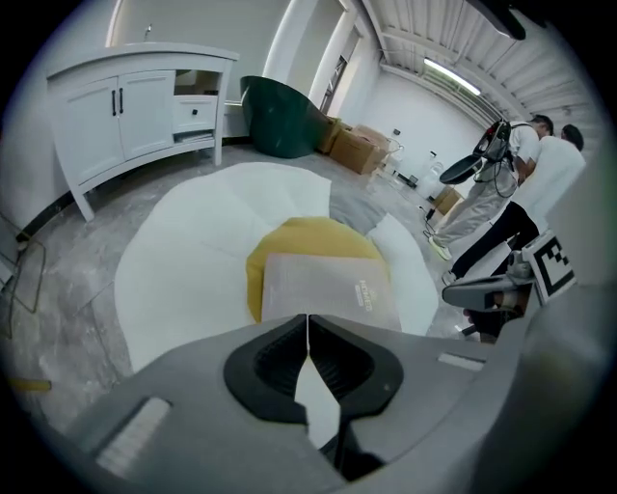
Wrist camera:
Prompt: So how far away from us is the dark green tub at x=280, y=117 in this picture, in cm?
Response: 94.9 centimetres

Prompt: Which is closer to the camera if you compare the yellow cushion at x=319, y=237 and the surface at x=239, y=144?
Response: The yellow cushion at x=319, y=237

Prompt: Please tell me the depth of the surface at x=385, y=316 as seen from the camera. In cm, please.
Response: 26.2 centimetres

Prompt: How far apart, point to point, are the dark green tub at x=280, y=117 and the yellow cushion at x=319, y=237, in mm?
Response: 1221 millimetres

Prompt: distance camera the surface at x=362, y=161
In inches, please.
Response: 69.6 inches

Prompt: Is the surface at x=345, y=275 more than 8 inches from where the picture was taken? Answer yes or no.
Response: Yes

